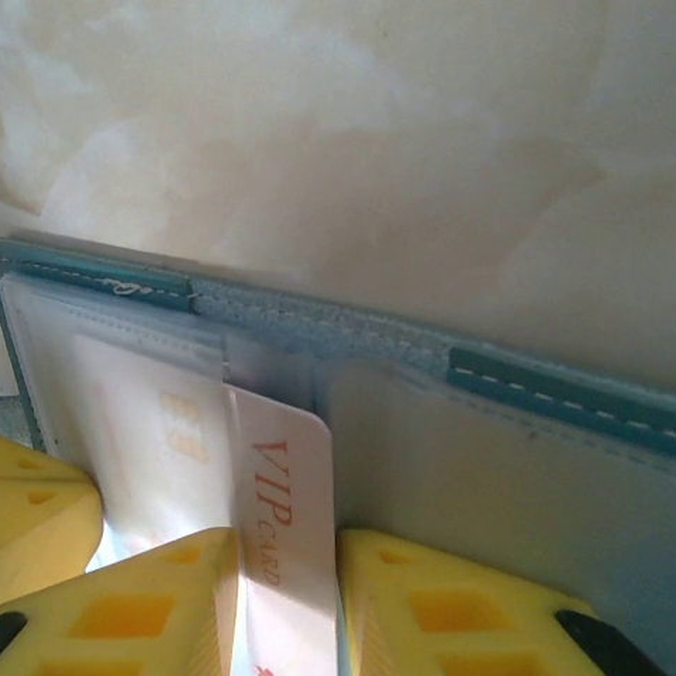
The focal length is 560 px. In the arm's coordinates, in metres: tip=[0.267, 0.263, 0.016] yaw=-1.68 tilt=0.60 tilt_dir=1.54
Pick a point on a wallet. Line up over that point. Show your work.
Wallet: pixel (587, 485)
Spot straight below the gripper: (292, 553)
Offset right in the image ≈ 0.038 m
Offset up in the image ≈ 0.029 m
Image right, in the arm's axes = (cos(yaw), sin(yaw)) = (cos(-1.68), sin(-1.68)) = (-0.109, -0.994)
Image up, in the arm's axes = (-sin(yaw), cos(yaw)) = (0.994, -0.109)
Move = offset right × image right + offset up × image up = 0.038 × (-0.109, -0.994) + 0.029 × (0.994, -0.109) = (0.025, -0.041) m
Goal = tip + move = (0.267, 0.263) + (0.025, -0.041) = (0.292, 0.222) m
Length of the move = √(0.025² + (-0.041)²) = 0.048 m
Lined up to begin with (within 0.02 m)? 0.048 ≥ 0.02, so no
